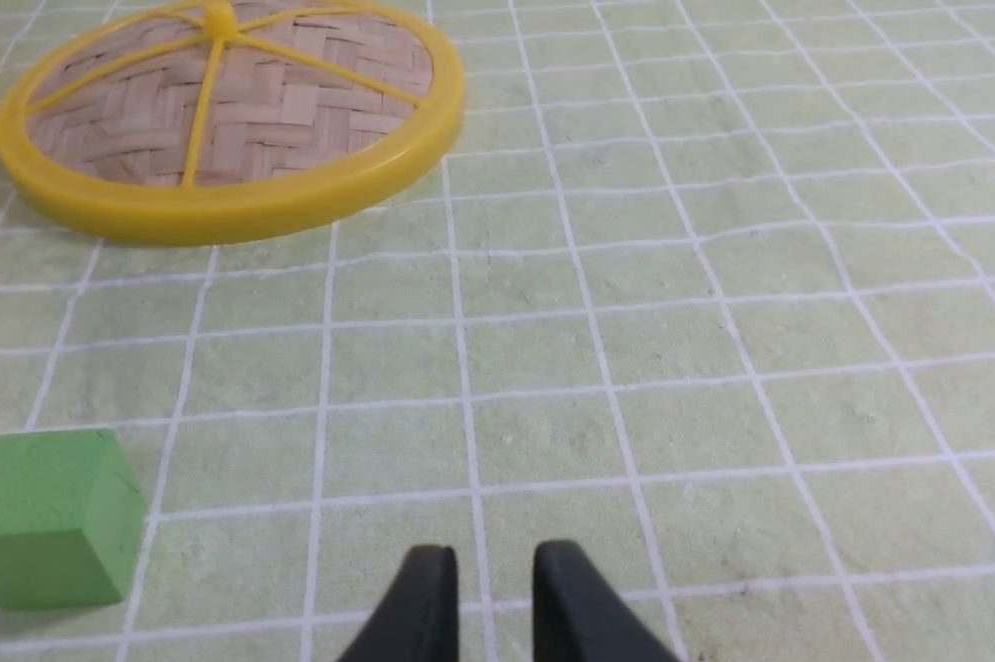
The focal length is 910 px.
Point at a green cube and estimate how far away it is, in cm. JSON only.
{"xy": [47, 528], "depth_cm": 22.8}
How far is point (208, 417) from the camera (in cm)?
30.2
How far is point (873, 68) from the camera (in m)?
0.469
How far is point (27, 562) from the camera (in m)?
0.235
